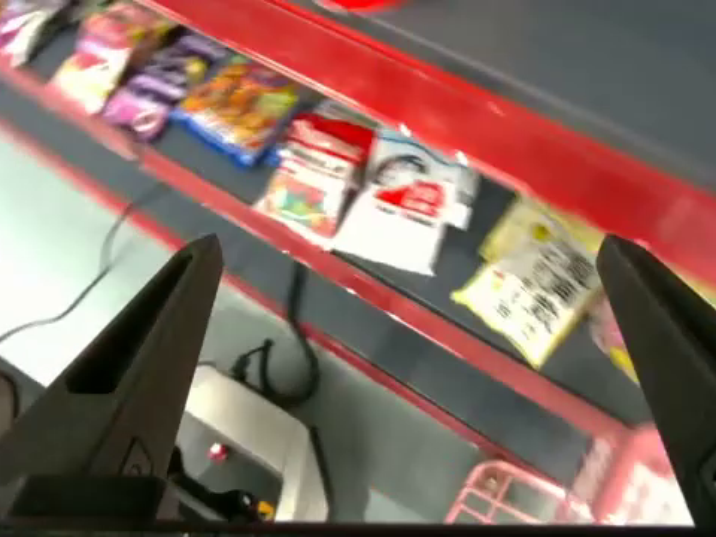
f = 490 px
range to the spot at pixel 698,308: 3.6 inches
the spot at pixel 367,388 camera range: 40.0 inches
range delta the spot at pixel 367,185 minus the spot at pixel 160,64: -5.5 inches
